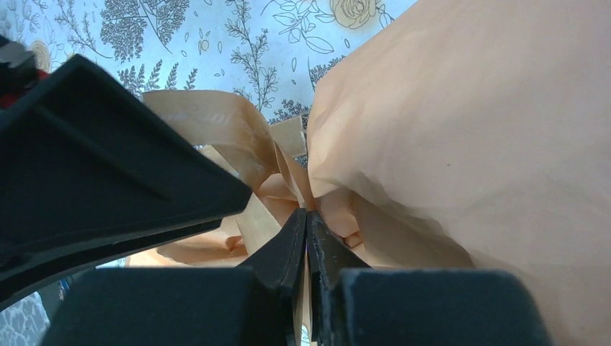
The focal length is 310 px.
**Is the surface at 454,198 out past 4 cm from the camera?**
Yes

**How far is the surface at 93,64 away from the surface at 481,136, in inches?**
4.8

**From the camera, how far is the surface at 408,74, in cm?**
9.9

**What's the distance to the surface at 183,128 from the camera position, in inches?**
5.3

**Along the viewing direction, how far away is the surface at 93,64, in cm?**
10.4

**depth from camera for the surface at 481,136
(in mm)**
77

